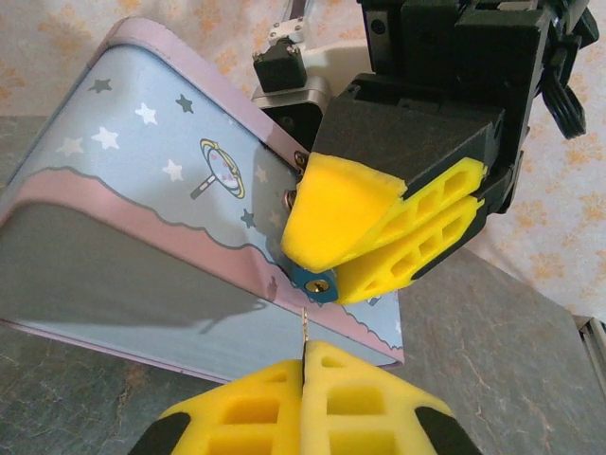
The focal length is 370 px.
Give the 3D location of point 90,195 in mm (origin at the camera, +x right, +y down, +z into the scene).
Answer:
(-45, -7, 80)

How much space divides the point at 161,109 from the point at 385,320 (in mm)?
130

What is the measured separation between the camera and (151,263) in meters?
0.095

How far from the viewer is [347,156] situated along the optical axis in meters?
0.116

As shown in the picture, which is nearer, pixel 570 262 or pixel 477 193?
pixel 477 193

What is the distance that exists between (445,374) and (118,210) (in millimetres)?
342

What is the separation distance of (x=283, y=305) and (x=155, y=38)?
8.7 cm

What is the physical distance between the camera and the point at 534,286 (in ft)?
2.133

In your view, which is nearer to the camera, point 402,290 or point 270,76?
point 270,76

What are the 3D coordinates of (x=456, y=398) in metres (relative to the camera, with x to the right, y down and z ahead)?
(0.138, 0.148, 0.321)

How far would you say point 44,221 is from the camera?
80mm

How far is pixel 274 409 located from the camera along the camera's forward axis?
0.068 m

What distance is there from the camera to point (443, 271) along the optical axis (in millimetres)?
528

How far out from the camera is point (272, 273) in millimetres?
116

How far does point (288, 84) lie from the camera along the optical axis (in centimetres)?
17.7

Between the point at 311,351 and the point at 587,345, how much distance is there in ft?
2.172

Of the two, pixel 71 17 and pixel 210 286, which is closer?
pixel 210 286

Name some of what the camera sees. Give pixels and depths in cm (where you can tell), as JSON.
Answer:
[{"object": "tiny dark teal padlock", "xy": [314, 281], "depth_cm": 11.6}, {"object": "very thin pale key", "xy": [305, 327]}]
